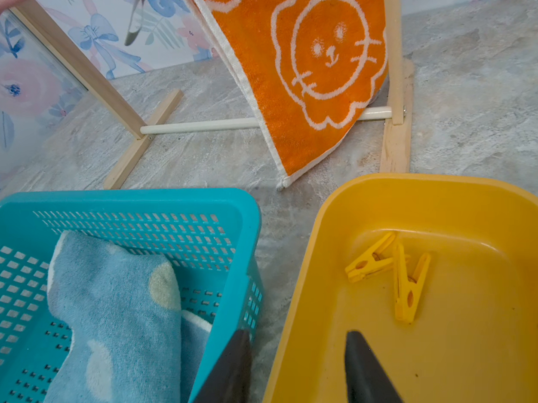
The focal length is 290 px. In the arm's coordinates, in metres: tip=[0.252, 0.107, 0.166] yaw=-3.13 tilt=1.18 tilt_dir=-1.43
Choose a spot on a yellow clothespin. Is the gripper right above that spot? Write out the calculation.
Yellow clothespin: pixel (407, 285)
Spot straight below the gripper: (370, 398)
Gap right in the picture ≈ 0.041 m
Gap up in the picture ≈ 0.066 m
Picture right, in the arm's axes = (cos(yaw), sin(yaw)) = (cos(-3.13), sin(-3.13)) = (-1.000, -0.012)
Picture up, in the arm's axes = (-sin(yaw), cos(yaw)) = (0.012, -1.000)
Move = gap right · picture right + gap up · picture up = 0.041 · (-1.000, -0.012) + 0.066 · (0.012, -1.000) = (-0.040, -0.066) m
Goal = tip + move = (0.252, 0.107) + (-0.040, -0.066) = (0.212, 0.041) m
Length of the move = √((-0.040)² + (-0.066)²) = 0.077 m
Lined up (within 0.02 m)? 0.077 ≥ 0.02, so no
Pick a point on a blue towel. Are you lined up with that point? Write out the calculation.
Blue towel: pixel (112, 290)
Spot straight below the gripper: (370, 398)
Gap right in the picture ≈ -0.209 m
Gap up in the picture ≈ 0.072 m
Picture right, in the arm's axes = (cos(yaw), sin(yaw)) = (cos(-3.13), sin(-3.13)) = (-1.000, -0.012)
Picture up, in the arm's axes = (-sin(yaw), cos(yaw)) = (0.012, -1.000)
Move = gap right · picture right + gap up · picture up = -0.209 · (-1.000, -0.012) + 0.072 · (0.012, -1.000) = (0.210, -0.069) m
Goal = tip + move = (0.252, 0.107) + (0.210, -0.069) = (0.462, 0.038) m
Length of the move = √(0.210² + (-0.069)²) = 0.221 m
Lined up (within 0.02 m)? 0.221 ≥ 0.02, so no
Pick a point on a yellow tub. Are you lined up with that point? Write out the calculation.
Yellow tub: pixel (496, 367)
Spot straight below the gripper: (370, 398)
Gap right in the picture ≈ 0.088 m
Gap up in the picture ≈ 0.014 m
Picture right, in the arm's axes = (cos(yaw), sin(yaw)) = (cos(-3.13), sin(-3.13)) = (-1.000, -0.012)
Picture up, in the arm's axes = (-sin(yaw), cos(yaw)) = (0.012, -1.000)
Move = gap right · picture right + gap up · picture up = 0.088 · (-1.000, -0.012) + 0.014 · (0.012, -1.000) = (-0.088, -0.015) m
Goal = tip + move = (0.252, 0.107) + (-0.088, -0.015) = (0.164, 0.092) m
Length of the move = √((-0.088)² + (-0.015)²) = 0.089 m
Lined up (within 0.02 m)? 0.089 ≥ 0.02, so no
